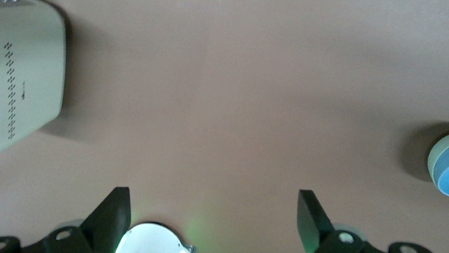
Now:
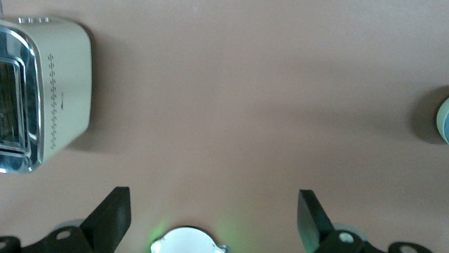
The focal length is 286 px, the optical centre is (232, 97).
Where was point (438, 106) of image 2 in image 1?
[432, 143]
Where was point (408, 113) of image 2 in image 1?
[398, 145]
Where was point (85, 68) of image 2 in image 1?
[56, 55]
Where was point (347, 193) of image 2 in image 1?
hidden
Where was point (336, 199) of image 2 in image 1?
hidden
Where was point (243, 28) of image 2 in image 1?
[229, 31]
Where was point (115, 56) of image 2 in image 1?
[91, 45]
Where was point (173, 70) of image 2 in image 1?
[151, 66]
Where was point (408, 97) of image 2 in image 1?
[402, 128]
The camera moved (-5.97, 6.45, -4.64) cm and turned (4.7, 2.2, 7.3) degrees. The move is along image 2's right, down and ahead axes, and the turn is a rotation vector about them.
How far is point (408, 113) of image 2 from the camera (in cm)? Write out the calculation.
In image 1: (398, 145)
Lens distortion: small
Without the rotation = (398, 145) rotated by (-4.7, -2.2, -7.3) degrees = (392, 147)
Shift in y = 147 - 113 = 34 px
Pixels from centre = 147 - 97 = 50 px
Depth = (focal length * move down - pixels from centre * move ahead) / shift = (286 * 6.45 - 50 * (-4.64)) / 34 = (1844.7 - (-232)) / 34 = 2076.7 / 34 = 61.1 cm
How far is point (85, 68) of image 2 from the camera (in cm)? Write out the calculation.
In image 1: (56, 55)
Lens distortion: small
Without the rotation = (56, 55) rotated by (-4.7, -2.2, -7.3) degrees = (39, 102)
Shift in x = 39 - 85 = -46 px
Pixels from centre = 39 - 232 = -193 px
Depth = (focal length * move right - pixels from centre * move ahead) / shift = (286 * (-5.97) - (-193) * (-4.64)) / (-46) = (-1707.42 - 895.52) / (-46) = -2602.94 / (-46) = 56.6 cm
